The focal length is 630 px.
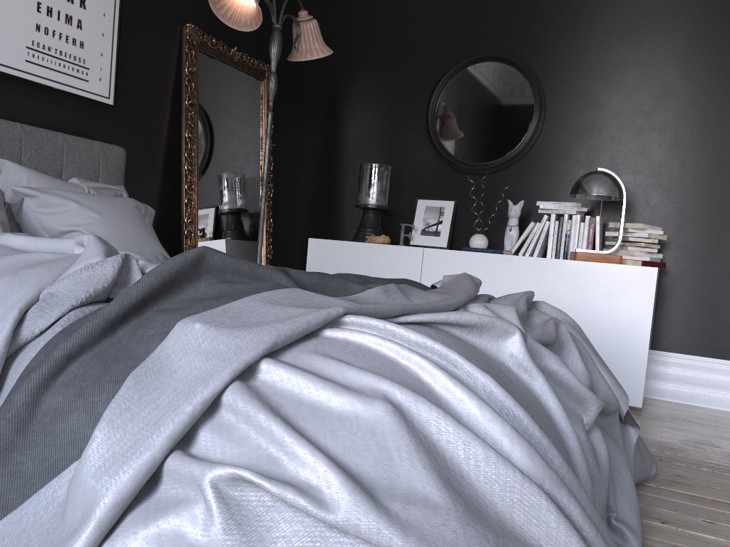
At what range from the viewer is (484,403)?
116 centimetres

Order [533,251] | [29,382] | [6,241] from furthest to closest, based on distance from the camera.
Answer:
1. [533,251]
2. [6,241]
3. [29,382]

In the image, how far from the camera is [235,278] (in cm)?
151

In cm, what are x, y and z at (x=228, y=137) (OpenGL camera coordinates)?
(-97, 106, -450)

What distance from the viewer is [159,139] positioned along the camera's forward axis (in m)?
4.02

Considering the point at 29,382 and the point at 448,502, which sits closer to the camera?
the point at 448,502

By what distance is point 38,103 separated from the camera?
3253mm

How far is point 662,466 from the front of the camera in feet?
9.22

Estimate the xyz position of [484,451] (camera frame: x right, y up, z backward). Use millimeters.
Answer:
(196, -273, -1039)

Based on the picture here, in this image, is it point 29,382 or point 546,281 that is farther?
point 546,281

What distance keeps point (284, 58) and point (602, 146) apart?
2.58 meters

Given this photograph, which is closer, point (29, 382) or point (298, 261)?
point (29, 382)

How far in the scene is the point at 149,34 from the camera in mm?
3857

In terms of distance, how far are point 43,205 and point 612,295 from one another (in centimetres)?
311

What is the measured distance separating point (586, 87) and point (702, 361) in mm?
2041

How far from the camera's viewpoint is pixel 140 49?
381 centimetres

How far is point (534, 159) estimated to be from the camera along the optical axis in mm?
4652

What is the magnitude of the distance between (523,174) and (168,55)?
2595 millimetres

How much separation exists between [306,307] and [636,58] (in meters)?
3.91

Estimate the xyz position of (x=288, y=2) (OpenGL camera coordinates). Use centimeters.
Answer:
(-62, 229, -510)

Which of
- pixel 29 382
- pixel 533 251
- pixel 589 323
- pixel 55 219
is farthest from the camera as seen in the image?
pixel 533 251

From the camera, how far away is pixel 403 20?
5.09 m

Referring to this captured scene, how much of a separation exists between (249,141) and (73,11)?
1597 millimetres
